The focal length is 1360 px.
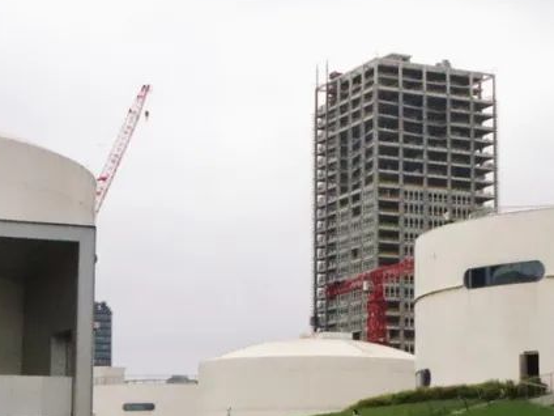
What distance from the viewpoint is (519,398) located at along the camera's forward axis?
67.9 metres

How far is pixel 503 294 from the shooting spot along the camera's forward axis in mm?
73855

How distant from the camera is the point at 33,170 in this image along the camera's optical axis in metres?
50.7

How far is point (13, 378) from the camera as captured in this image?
45.4m

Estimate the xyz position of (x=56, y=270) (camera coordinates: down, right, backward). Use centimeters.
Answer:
(234, -819, -5188)

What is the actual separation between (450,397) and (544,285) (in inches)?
316

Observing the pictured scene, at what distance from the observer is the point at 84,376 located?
153 ft

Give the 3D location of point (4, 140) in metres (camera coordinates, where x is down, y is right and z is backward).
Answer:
(-2.36, -9.66, -49.92)

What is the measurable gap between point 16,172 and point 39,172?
111cm

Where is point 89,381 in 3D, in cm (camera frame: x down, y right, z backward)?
(589, -635, -4684)

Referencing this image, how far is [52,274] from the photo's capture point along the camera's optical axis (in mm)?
52460

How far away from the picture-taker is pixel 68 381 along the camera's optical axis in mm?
46395

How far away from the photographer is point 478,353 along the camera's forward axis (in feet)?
246

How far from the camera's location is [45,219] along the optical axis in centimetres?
5050
